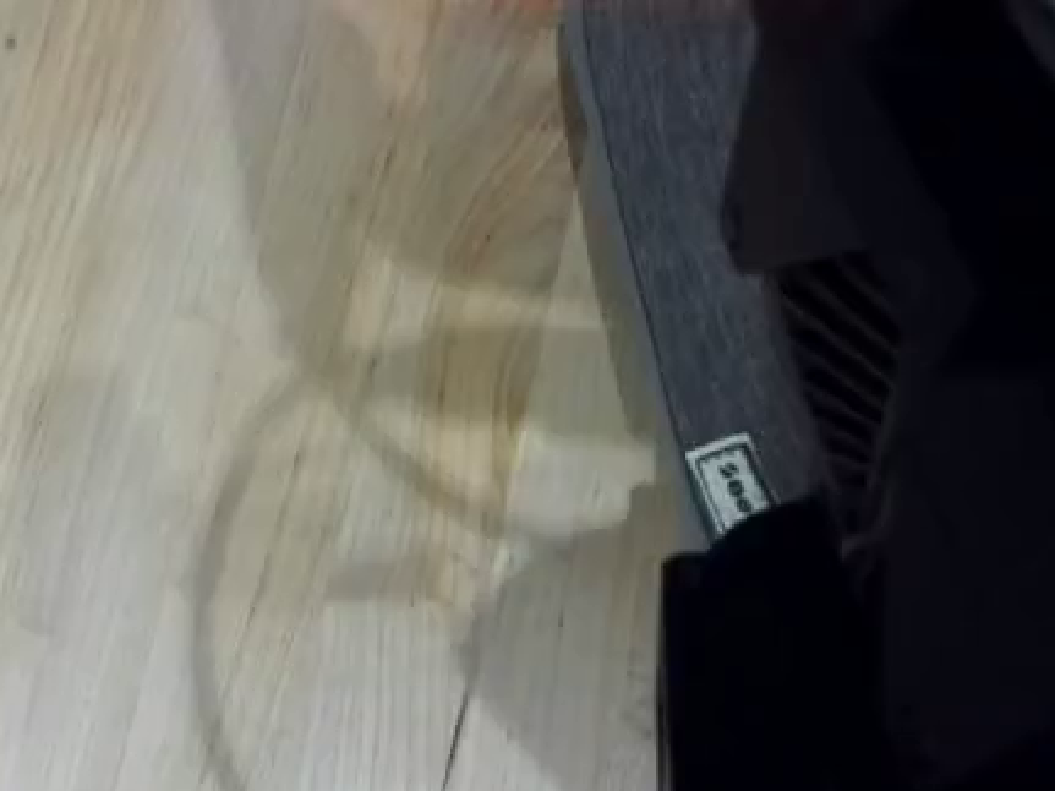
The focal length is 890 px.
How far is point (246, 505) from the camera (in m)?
0.262
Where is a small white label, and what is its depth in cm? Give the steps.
Position in the image: (725, 481)
Edge pixels: (698, 495), (758, 472)
Span in pixels = sqrt((758 - 698)^2 + (495 - 472)^2) = 64 px
Real span: about 1.6 cm
Distance = focal length * real span / span in pixels = 890 * 1.6 / 64 = 22.2 cm
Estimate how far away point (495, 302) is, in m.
0.268
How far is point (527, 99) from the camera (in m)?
0.273
